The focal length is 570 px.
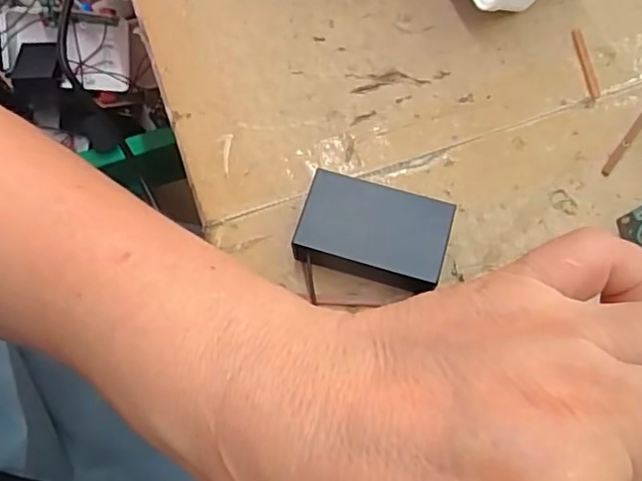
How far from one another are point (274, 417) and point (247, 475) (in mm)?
14

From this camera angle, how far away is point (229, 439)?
0.129m

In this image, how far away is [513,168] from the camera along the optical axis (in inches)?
8.29

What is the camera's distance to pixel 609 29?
228 mm

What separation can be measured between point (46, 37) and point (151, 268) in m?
0.374

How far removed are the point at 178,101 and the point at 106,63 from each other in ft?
0.981

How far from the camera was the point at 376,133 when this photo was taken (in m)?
0.217

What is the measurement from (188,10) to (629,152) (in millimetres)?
182

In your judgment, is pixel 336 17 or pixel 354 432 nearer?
pixel 354 432

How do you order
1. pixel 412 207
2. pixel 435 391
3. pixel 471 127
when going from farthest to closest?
pixel 471 127 → pixel 412 207 → pixel 435 391

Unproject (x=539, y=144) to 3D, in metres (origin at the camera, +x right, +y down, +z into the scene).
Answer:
(0.082, -0.036, 0.213)

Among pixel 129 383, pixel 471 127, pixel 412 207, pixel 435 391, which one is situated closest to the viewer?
pixel 435 391

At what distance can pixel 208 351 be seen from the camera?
0.456 feet

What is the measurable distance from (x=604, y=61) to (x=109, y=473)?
0.360 meters

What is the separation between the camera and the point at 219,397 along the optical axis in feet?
0.437

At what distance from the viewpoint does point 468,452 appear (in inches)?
4.20

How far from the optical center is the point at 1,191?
174 millimetres

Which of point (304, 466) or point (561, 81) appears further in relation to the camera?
point (561, 81)

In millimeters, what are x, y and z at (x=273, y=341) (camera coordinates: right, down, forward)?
(-11, 25, 139)

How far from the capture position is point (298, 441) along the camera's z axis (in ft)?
0.402

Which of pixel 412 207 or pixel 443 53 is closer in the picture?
pixel 412 207

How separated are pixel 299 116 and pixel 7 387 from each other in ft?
0.750

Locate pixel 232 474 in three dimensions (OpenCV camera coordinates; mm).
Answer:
(-20, 52, 128)
